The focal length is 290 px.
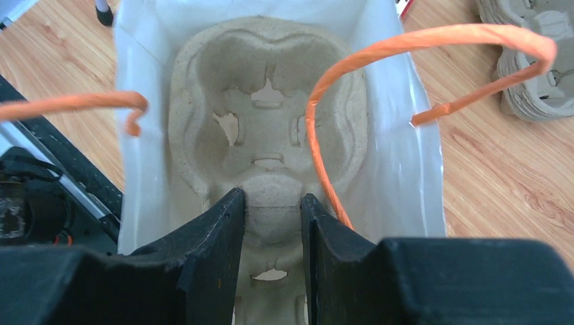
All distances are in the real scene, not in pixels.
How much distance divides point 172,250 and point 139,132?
0.075 metres

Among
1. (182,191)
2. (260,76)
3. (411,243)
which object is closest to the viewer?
(411,243)

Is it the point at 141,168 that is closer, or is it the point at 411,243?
the point at 411,243

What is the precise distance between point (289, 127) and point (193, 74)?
0.224 feet

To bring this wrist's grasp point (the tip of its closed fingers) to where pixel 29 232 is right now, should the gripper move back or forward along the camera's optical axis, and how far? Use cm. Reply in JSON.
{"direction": "forward", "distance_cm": 14.4}

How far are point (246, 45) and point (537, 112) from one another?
0.356m

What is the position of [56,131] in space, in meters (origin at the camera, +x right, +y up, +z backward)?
(-0.309, 0.040, -0.391)

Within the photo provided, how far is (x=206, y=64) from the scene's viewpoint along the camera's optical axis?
157 millimetres

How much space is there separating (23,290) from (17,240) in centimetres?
33.4

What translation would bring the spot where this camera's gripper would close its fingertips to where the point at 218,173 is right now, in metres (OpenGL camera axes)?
(-0.029, 0.011, -0.006)

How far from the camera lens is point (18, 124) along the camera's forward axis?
38.9 centimetres

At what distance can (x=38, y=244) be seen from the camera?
0.316 metres

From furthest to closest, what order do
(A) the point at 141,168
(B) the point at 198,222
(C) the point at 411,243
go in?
(A) the point at 141,168
(B) the point at 198,222
(C) the point at 411,243

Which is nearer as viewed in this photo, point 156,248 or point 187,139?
point 156,248

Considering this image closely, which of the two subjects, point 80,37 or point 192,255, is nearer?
point 192,255

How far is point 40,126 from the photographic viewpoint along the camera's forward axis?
15.46 inches

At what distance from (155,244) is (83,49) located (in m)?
0.435

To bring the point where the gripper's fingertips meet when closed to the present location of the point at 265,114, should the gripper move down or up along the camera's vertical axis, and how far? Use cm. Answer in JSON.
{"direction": "up", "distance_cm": 4.9}

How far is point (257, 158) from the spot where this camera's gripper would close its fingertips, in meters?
0.039

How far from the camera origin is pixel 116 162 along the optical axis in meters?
0.378

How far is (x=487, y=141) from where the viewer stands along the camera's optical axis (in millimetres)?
393

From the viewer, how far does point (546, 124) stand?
0.398 metres

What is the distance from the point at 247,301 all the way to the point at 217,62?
133mm

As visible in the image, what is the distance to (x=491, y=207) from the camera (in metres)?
0.382

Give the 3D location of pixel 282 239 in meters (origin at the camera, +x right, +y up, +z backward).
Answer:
(-0.001, -0.041, -0.151)

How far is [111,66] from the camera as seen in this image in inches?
15.49

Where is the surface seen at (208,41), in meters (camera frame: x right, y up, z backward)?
(-0.040, 0.063, -0.152)
